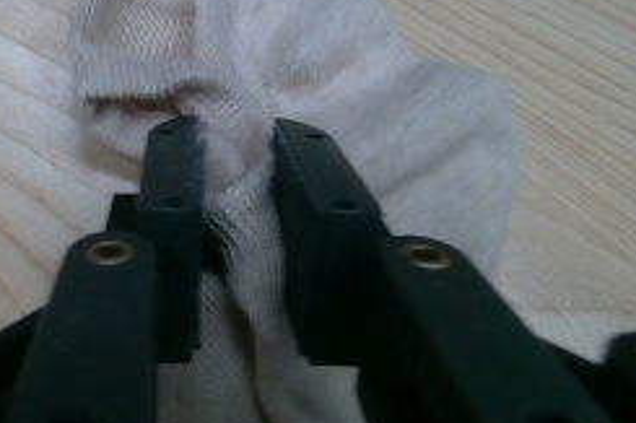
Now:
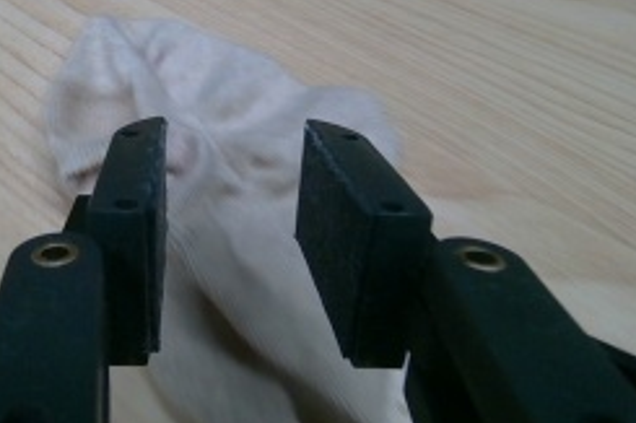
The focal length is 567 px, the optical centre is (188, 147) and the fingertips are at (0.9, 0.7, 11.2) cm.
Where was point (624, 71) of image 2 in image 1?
[623, 22]
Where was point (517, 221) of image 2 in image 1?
[502, 233]
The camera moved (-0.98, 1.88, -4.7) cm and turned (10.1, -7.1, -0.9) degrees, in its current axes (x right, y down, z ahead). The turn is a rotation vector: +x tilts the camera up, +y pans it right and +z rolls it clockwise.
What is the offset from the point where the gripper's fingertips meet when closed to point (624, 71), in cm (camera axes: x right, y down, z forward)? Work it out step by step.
In image 1: (623, 22)
Lens distortion: small
With the camera's turn undone = (623, 22) rotated by (-10.1, 7.1, 0.9) degrees = (736, 124)
Shift in x = 736 - 624 = 112 px
Pixels from centre = 736 - 188 = 548 px
Depth = (focal length · move right - pixels from centre · move ahead) / shift = (567 · (-0.98) - 548 · (-4.7)) / 112 = (-555.66 - (-2575.6)) / 112 = 2019.94 / 112 = 18.0 cm
Right of the camera ≈ 14.0 cm
Down from the camera ≈ -2.4 cm
From the fingertips = (right, down, depth) - fingertips = (14.0, -2.4, 18.0) - (0.9, 0.7, 11.2) = (13.1, -3.1, 6.8) cm
Between the fingers? no
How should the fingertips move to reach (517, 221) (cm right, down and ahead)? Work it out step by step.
In image 1: (502, 233)
Lens distortion: small
With the camera's turn undone = (502, 233) rotated by (-10.1, 7.1, 0.9) degrees = (617, 358)
Shift in y = 358 - 221 = 137 px
Pixels from centre = 358 - 147 = 211 px
Depth = (focal length · move down - pixels from centre · move ahead) / shift = (567 · 1.88 - 211 · (-4.7)) / 137 = (1065.96 - (-991.7)) / 137 = 2057.66 / 137 = 15.0 cm
Right of the camera = (x - centre x) · depth / focal length = (517 - 188) · 15.0 / 567 = 8.7 cm
Down from the camera = (y - centre y) · depth / focal length = (221 - 147) · 15.0 / 567 = 2.0 cm
From the fingertips = (right, down, depth) - fingertips = (8.7, 2.0, 15.0) - (0.9, 0.7, 11.2) = (7.8, 1.3, 3.8) cm
Between the fingers? no
